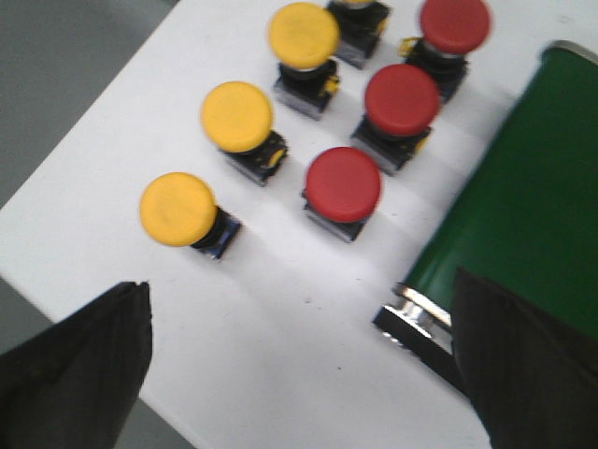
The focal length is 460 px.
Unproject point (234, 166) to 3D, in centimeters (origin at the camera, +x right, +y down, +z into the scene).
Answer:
(-4.2, -2.4, 29.7)

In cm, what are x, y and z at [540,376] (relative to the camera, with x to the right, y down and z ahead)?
(4.1, 2.9, 7.8)

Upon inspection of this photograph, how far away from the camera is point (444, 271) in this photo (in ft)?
0.711

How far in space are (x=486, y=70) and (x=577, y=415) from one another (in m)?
0.285

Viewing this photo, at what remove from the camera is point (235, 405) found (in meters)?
0.273

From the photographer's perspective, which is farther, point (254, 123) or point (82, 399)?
point (254, 123)

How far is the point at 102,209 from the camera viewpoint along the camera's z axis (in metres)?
0.304

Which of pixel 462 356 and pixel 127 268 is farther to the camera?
pixel 127 268

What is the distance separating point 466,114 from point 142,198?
212mm

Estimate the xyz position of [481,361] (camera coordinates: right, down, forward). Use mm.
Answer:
(38, 33, 97)

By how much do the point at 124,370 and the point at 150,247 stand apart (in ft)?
0.702

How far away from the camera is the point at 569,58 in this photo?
0.779ft

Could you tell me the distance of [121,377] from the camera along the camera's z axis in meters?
0.090

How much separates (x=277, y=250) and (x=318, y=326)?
0.053 metres

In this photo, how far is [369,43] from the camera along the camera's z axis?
286 mm

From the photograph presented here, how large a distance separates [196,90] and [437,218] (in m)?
0.185

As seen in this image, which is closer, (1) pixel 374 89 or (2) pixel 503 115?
(1) pixel 374 89

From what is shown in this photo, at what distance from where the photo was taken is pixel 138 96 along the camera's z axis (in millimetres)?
321

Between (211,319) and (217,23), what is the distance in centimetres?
20.6

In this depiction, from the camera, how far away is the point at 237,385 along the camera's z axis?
275 mm

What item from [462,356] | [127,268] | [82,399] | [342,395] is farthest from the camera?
[127,268]

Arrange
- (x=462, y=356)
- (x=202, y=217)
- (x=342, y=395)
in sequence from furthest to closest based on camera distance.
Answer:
1. (x=342, y=395)
2. (x=202, y=217)
3. (x=462, y=356)

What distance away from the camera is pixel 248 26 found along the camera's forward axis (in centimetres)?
33.0
